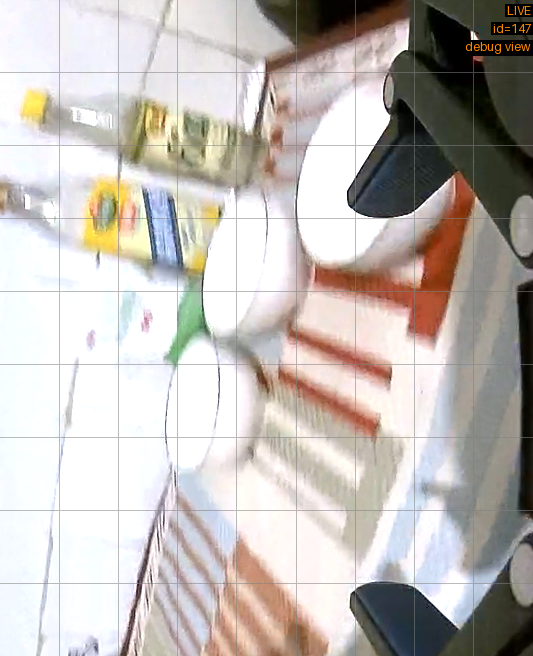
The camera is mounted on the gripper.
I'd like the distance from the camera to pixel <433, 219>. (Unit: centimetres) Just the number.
33.0
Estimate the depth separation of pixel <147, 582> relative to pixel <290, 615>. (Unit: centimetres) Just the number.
27.3
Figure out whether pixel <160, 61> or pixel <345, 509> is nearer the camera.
pixel <345, 509>
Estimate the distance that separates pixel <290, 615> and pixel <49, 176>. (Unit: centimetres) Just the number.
48.0
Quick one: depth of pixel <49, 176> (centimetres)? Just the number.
57.6
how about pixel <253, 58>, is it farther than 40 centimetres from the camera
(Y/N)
Y
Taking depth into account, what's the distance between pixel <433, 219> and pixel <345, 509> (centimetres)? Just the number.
19.3
